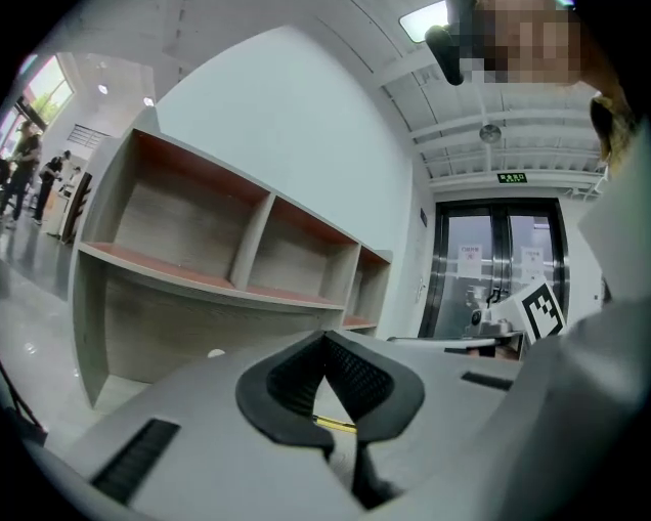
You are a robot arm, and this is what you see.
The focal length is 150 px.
1. From the camera, how far is the spot at (464, 206)? Measure in meters. Just the number.
1.748
2. Depth of the spot at (322, 319) from the viewer? Measure in meters. Just the number.
0.503
3. From where this photo was taken, how far away is the spot at (409, 295)? Measure in meters. Just the number.
1.403
4. What is the depth value of the spot at (381, 264)? Measure in meters. Just the number.
0.684
5. Report the point-to-point distance between the spot at (464, 206) and the spot at (322, 319). Measure in meters. Just the number.
2.603
6. How far are the spot at (409, 295) and the spot at (381, 264) from each other? Measure in meters. Just the number.
0.982
